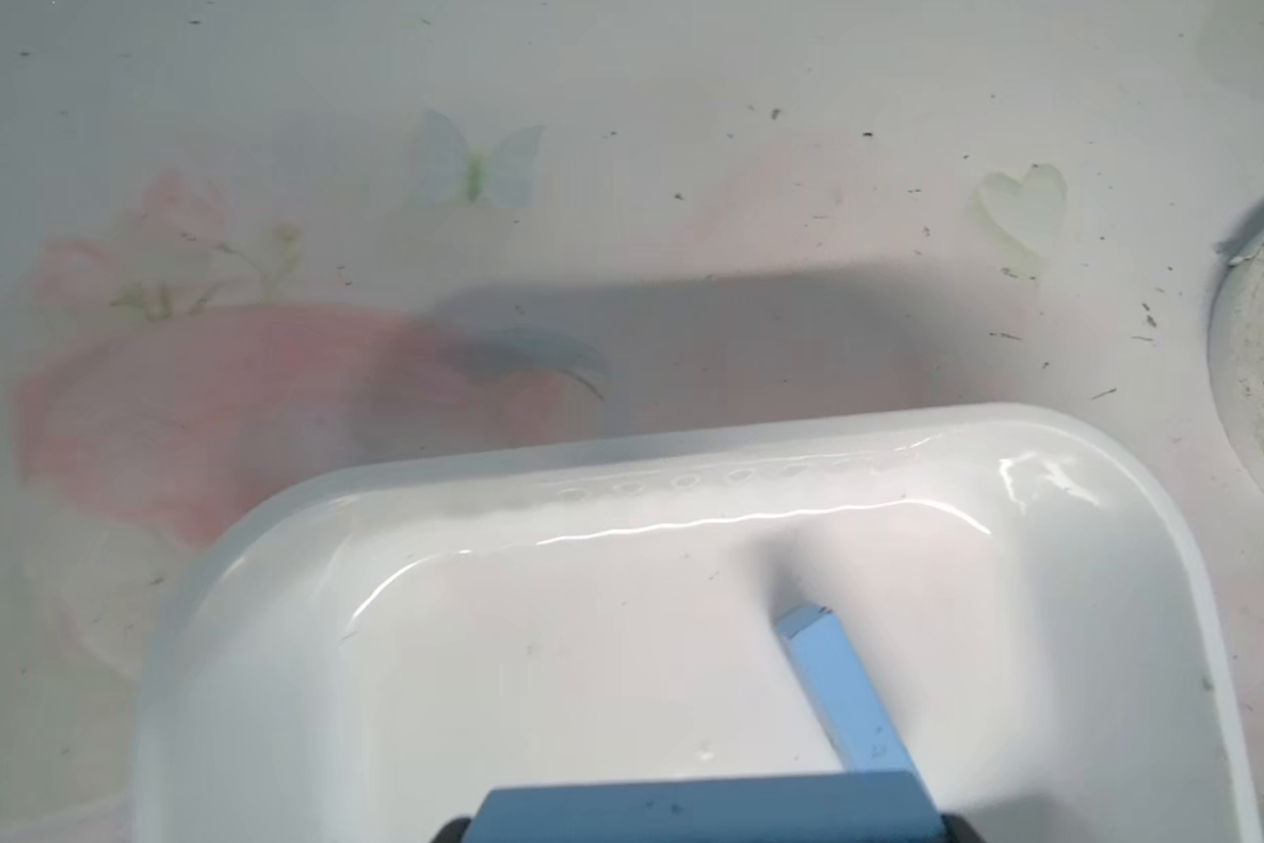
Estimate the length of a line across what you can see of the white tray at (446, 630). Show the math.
Physical size: about 24.5 cm
Edges: (140, 705), (1235, 705)
Size in pixels = 1235 - 140 = 1095 px
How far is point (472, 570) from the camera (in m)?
0.211
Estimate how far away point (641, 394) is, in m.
0.226
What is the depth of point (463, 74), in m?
0.241
